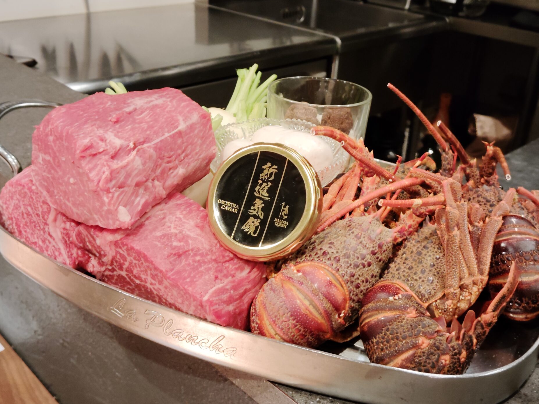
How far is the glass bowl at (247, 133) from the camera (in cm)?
65.5
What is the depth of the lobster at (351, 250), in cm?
51.6
